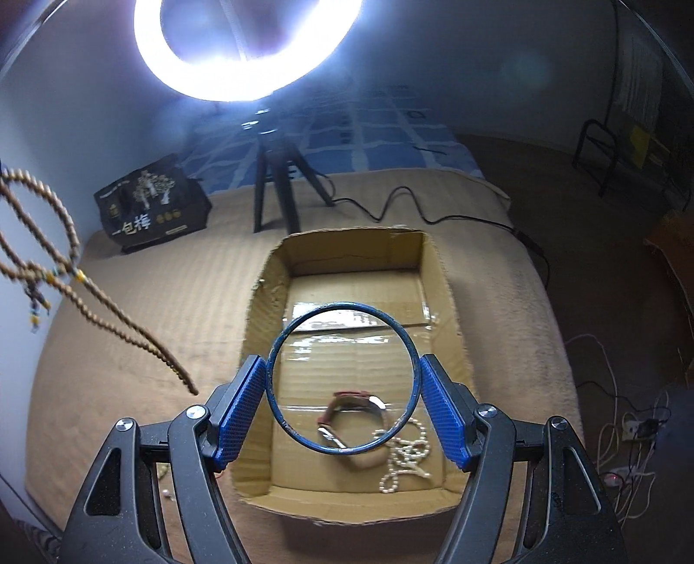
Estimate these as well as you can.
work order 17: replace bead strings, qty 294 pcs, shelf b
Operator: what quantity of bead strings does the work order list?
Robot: 294 pcs
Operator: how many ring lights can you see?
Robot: just one
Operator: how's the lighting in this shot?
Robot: dim room with a very bright, glaring light at the top
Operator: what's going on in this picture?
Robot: a gripper with blue pads is holding a thin blue ring over an open cardboard box with a beaded string and a band-like item in it, with a ring light on a tripod behind.
Operator: If I'm looking through this camera, how far away is the tan bed cover located at [129, 351] (millimeters)? Digits only.
Robot: 290
Operator: Could you estimate how far the open cardboard box located at [260, 313] is from the camera (millimeters)? Digits only.
Robot: 246
Operator: What's the distance between the tan bed cover located at [129, 351] and the spot at [133, 268] (millimeters)? Digits only.
Robot: 191
